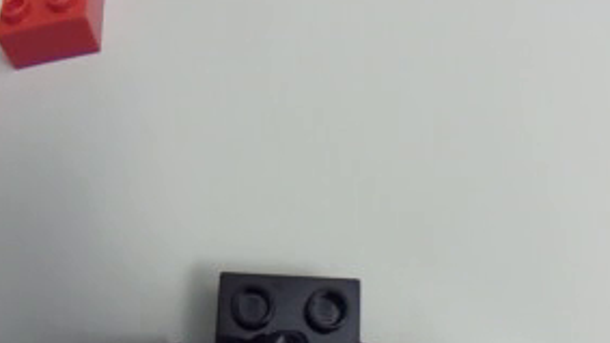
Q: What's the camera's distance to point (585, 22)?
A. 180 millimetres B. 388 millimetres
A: A. 180 millimetres
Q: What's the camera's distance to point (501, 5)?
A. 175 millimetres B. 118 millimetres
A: A. 175 millimetres
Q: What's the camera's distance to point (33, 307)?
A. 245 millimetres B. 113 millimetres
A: B. 113 millimetres
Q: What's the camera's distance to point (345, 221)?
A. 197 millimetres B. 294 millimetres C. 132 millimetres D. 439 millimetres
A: C. 132 millimetres
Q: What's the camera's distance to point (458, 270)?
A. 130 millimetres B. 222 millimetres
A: A. 130 millimetres
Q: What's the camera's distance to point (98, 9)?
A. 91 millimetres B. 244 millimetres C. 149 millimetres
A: C. 149 millimetres
